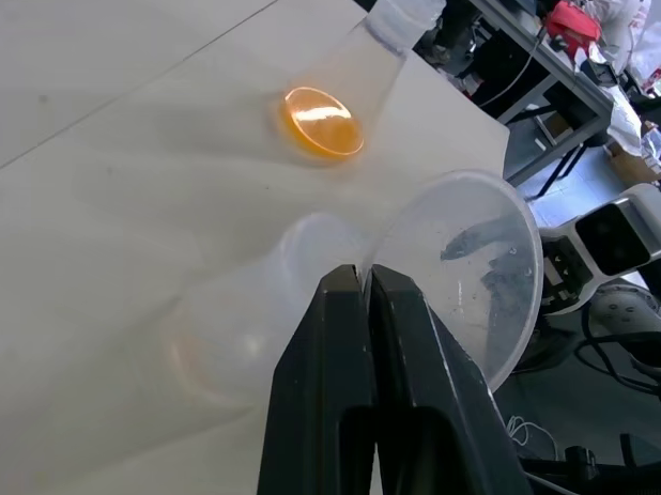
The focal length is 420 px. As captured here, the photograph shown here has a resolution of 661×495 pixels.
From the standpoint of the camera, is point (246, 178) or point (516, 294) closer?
point (516, 294)

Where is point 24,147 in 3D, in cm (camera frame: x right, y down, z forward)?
(-19.8, -6.5, 26.7)

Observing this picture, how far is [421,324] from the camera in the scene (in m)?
0.07

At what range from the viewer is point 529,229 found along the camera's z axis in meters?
0.14

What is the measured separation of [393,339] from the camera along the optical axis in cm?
6.8

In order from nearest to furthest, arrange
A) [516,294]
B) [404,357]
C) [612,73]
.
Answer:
[404,357]
[516,294]
[612,73]

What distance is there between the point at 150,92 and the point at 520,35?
1.00 meters

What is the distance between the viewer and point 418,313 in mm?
72

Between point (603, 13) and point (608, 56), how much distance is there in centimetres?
12.7

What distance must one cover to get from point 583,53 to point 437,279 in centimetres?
123.4

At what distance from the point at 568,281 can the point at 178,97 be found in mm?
337

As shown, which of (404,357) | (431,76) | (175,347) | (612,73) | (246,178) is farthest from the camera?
(612,73)

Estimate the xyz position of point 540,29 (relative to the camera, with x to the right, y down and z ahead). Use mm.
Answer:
(525, -546, 1045)

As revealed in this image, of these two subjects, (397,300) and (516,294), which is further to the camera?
(516,294)

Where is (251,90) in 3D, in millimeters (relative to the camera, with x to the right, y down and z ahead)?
(-77, -153, 409)

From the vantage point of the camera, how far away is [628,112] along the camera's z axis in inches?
44.43

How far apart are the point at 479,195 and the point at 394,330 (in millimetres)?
77

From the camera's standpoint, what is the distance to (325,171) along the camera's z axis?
40.2 centimetres

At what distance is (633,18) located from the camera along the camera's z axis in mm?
1295

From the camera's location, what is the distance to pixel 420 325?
0.230 feet

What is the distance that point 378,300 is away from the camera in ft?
0.26

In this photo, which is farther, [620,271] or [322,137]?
[322,137]

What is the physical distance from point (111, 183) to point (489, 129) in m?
0.55
